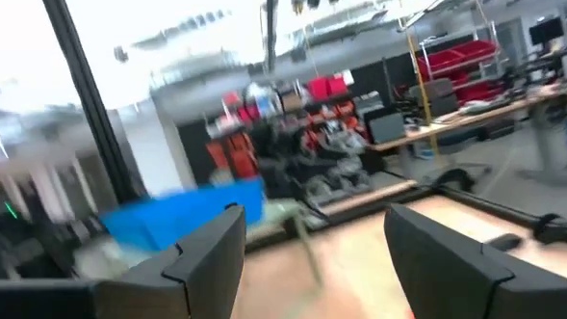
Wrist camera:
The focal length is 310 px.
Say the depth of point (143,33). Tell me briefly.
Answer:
3.60 metres.
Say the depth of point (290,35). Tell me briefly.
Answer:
3.98 metres.
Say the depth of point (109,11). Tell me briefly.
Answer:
3.36 metres.
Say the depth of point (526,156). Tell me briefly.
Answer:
3.06 metres.
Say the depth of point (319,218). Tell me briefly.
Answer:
0.77 metres.
